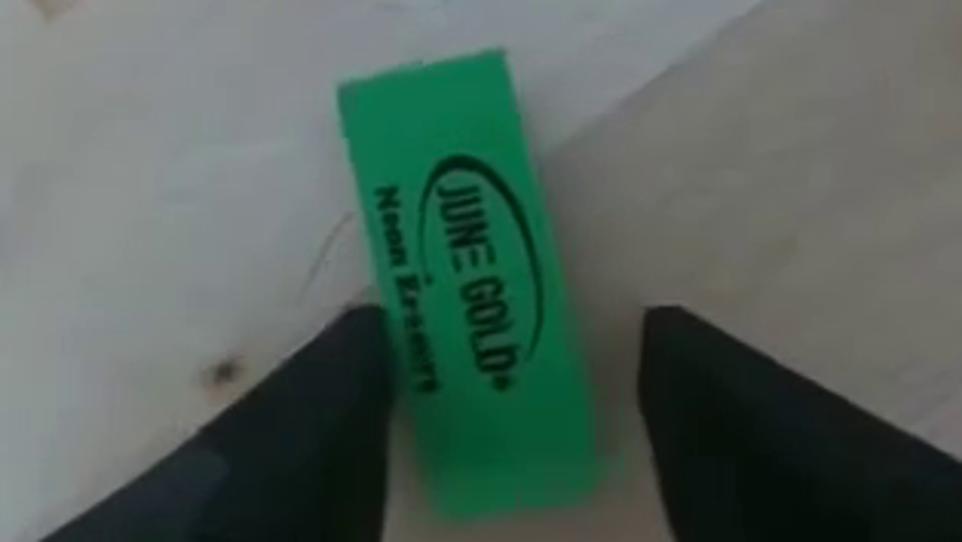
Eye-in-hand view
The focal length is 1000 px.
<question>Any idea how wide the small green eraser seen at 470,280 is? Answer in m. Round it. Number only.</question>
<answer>0.02</answer>
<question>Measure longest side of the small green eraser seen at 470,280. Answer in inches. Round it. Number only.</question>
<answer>2</answer>
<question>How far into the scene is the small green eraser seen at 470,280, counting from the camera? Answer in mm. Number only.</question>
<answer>101</answer>
